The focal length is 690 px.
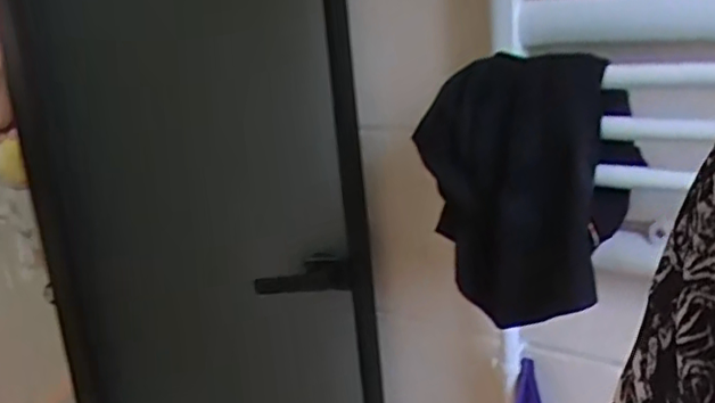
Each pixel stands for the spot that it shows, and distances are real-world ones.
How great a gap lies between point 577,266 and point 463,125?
17.2 cm

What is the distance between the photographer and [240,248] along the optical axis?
1235 mm

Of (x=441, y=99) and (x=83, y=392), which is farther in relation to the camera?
(x=83, y=392)

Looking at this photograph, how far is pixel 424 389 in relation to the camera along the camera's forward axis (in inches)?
45.62

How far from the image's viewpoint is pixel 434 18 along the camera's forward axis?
817 mm

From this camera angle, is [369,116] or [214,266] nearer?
[369,116]

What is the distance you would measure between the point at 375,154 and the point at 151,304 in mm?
766

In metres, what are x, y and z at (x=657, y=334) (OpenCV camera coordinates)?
(0.132, 0.059, 0.303)

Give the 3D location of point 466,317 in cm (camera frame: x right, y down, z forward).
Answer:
(17.6, 18.7, 110.8)

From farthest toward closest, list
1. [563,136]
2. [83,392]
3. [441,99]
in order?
[83,392] → [441,99] → [563,136]

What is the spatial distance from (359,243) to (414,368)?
27.8 centimetres

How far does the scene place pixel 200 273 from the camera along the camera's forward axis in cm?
132.2

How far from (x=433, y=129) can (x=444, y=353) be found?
1.788ft

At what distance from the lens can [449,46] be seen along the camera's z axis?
0.856m

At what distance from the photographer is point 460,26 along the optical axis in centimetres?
85.9

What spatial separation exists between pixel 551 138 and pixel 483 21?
0.323 meters

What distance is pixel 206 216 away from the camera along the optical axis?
3.714ft

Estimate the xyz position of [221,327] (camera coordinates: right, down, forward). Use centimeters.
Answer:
(-29.1, 26.9, 146.9)

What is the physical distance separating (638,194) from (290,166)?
529 millimetres

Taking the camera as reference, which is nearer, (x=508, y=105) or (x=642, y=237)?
(x=508, y=105)

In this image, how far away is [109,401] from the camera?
1.650m

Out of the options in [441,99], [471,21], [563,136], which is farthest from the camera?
[471,21]

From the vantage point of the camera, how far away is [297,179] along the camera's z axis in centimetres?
109.2
